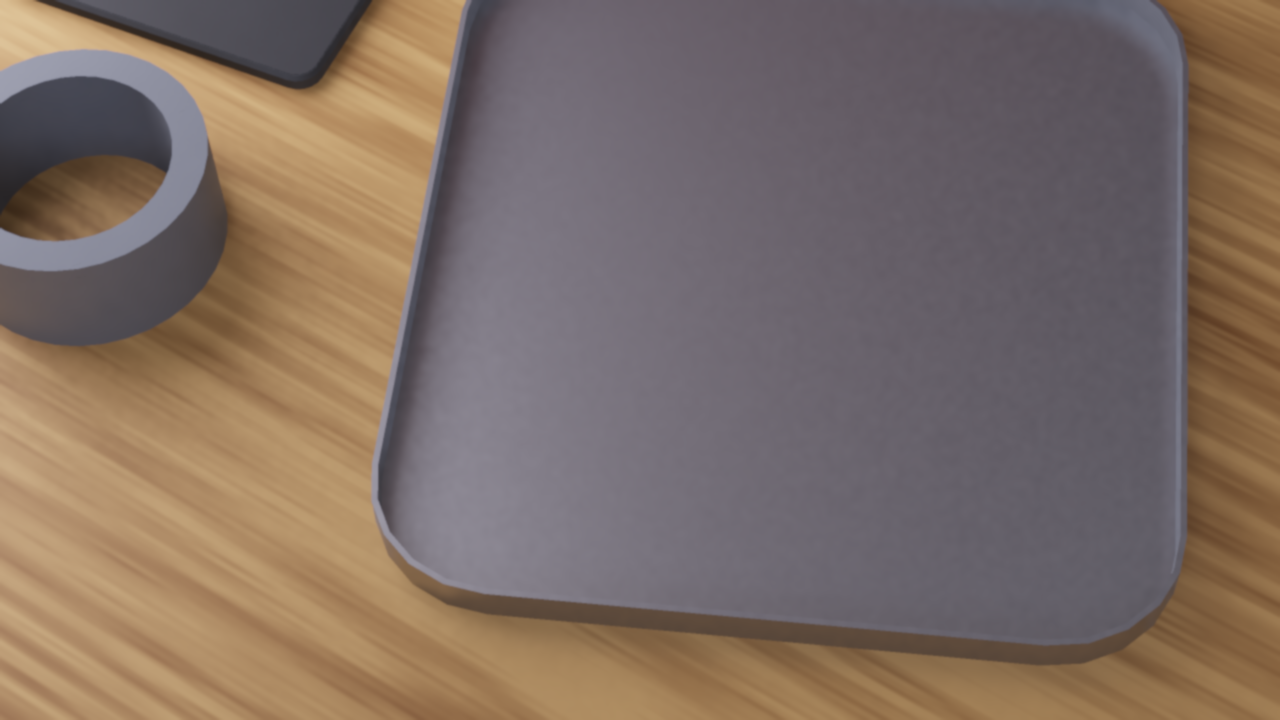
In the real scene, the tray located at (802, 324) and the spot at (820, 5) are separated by 15.4 cm, point to point.
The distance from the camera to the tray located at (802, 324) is 97.6 cm.
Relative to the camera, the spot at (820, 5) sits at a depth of 106.0 cm.
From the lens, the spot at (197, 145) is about 97.0 cm away.
